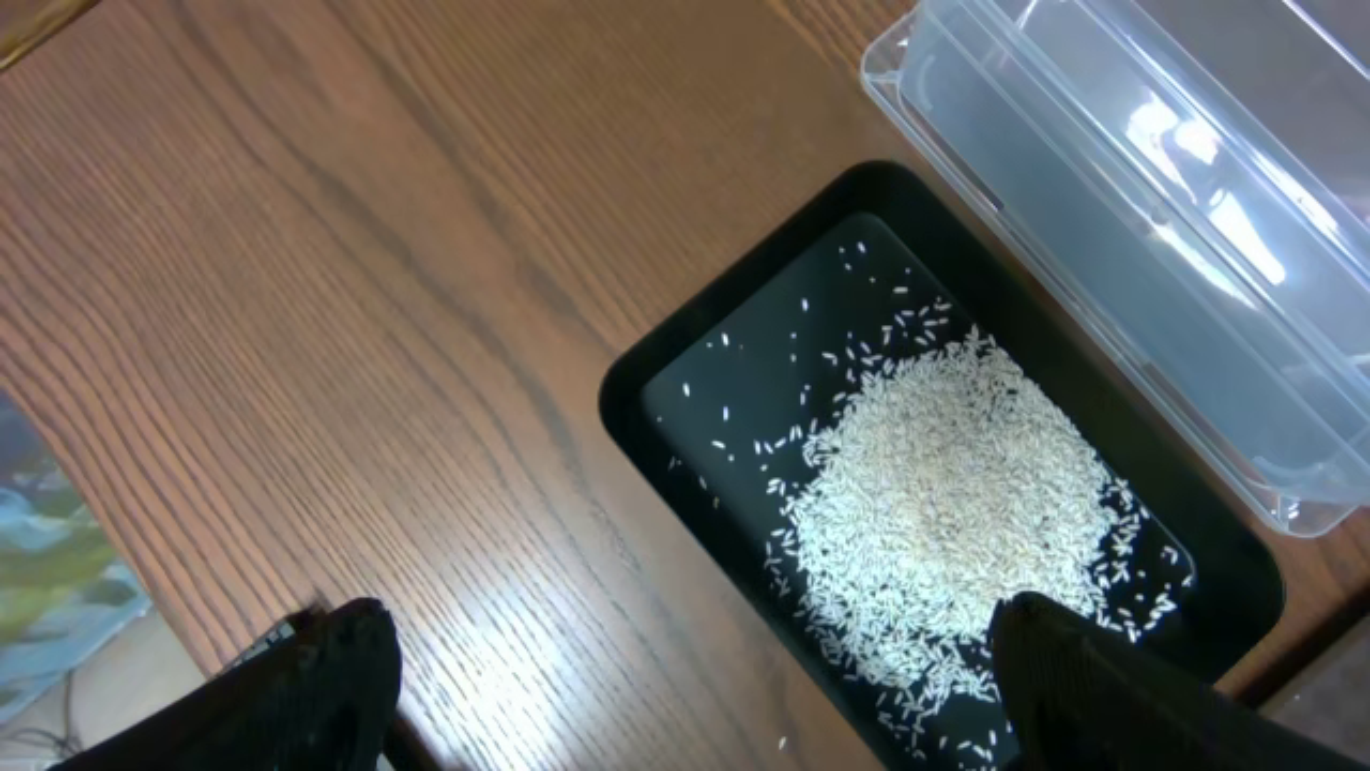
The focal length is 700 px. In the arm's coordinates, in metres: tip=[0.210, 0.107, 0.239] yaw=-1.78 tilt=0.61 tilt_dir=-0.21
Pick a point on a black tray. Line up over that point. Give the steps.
Black tray: at (707, 386)
Where the gripper would land: (686, 533)
Offset right in the image ≈ 0.010 m
Offset up in the image ≈ 0.072 m
Image right, in the arm's axes = (cos(yaw), sin(yaw)) = (cos(-1.78), sin(-1.78)) = (-0.208, -0.978)
Image up, in the arm's axes = (-sin(yaw), cos(yaw)) = (0.978, -0.208)
Move = offset right × image right + offset up × image up = 0.010 × (-0.208, -0.978) + 0.072 × (0.978, -0.208) = (0.068, -0.025) m
New position = tip + move = (0.210, 0.107) + (0.068, -0.025) = (0.278, 0.082) m
Length of the move = √(0.068² + (-0.025)²) = 0.072 m
Lined up already (within 0.02 m)? 0.072 ≥ 0.02, so no
